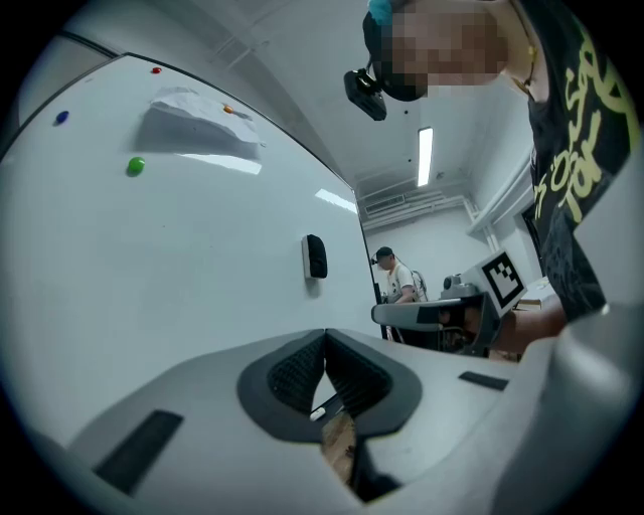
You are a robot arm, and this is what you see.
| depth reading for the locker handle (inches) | no locker handle in view |
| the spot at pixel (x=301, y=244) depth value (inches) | 15.2 |
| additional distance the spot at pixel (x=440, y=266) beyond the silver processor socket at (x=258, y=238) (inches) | silver processor socket not visible |
